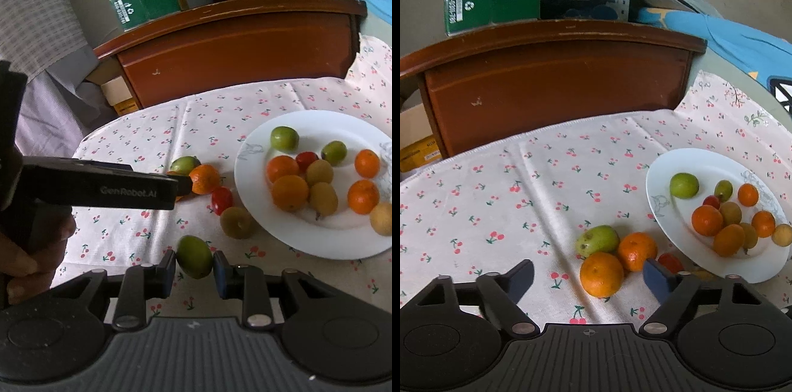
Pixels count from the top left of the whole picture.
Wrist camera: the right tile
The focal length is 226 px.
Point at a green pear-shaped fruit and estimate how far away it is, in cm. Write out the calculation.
Pixel: (597, 241)
Opposite edges: (574, 246), (619, 237)
Size in pixels = √((619 − 574)² + (246 − 237)²) = 46 px
Physical size ≈ 3.7 cm
Distance = focal length × physical size ÷ size in pixels = 226 × 3.7 ÷ 46 = 18.2 cm
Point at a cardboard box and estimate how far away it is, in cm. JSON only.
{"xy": [406, 135], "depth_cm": 30.4}
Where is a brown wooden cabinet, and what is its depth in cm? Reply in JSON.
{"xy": [559, 90], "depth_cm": 28.7}
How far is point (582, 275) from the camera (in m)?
0.163
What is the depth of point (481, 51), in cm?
18.9
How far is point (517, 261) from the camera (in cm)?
18.6
